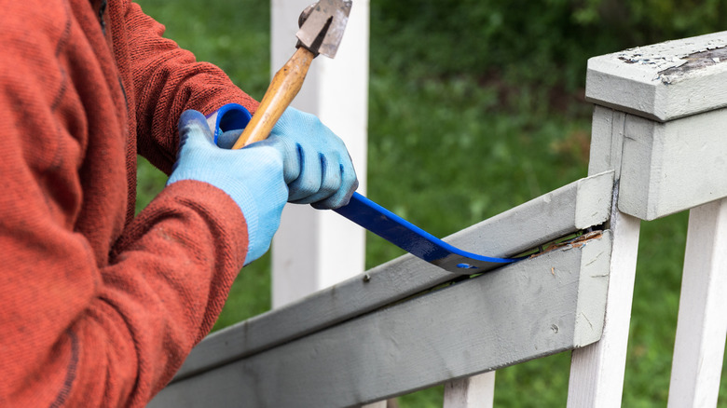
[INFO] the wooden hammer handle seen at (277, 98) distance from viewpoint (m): 1.3
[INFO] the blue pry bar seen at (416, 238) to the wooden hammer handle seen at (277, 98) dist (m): 0.2
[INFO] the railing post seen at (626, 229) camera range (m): 1.2
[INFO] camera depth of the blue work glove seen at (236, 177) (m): 1.2
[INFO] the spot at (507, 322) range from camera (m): 1.3
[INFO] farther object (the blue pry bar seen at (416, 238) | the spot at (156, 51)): spot at (156, 51)
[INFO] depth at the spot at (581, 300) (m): 1.2
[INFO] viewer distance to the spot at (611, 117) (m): 1.2
